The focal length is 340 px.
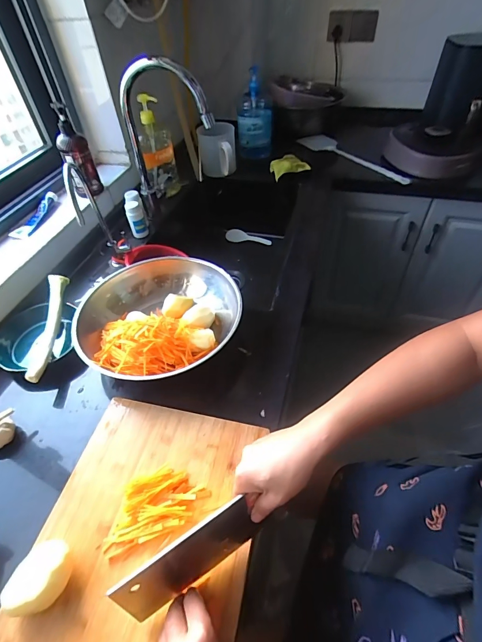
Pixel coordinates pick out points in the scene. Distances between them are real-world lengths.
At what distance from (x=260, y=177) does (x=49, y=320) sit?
0.791 metres

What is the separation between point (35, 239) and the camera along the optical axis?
806mm

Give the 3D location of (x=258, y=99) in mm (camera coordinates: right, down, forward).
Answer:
(59, -749, 1163)

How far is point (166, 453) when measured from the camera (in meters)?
0.512

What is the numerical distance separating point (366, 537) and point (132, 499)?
0.331m

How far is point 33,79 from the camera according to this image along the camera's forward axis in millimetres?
827

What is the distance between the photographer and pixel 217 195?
1.176 m

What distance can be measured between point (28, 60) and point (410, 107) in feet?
5.705

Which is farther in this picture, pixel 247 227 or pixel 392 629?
pixel 247 227

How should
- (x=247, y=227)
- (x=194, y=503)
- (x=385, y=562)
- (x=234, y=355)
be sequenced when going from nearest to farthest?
(x=385, y=562) < (x=194, y=503) < (x=234, y=355) < (x=247, y=227)

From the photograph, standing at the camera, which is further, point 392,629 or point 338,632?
point 338,632

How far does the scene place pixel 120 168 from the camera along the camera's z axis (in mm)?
1080

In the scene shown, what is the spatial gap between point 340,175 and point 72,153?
83.7 centimetres

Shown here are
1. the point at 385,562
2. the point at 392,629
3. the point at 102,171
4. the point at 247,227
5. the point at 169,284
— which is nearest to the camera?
the point at 392,629

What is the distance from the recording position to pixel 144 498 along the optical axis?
45.5 cm

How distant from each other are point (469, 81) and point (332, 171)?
1.573 ft

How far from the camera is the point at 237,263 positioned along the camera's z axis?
1157 millimetres

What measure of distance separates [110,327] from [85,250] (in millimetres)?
292

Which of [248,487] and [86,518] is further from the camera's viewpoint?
[86,518]

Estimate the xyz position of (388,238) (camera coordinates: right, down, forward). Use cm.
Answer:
(50.7, -28.3, 117.9)

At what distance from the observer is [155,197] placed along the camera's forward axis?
98.2cm

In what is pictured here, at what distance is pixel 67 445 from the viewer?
0.573 m

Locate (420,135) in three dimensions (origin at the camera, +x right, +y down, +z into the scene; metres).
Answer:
(0.599, -0.620, 1.152)
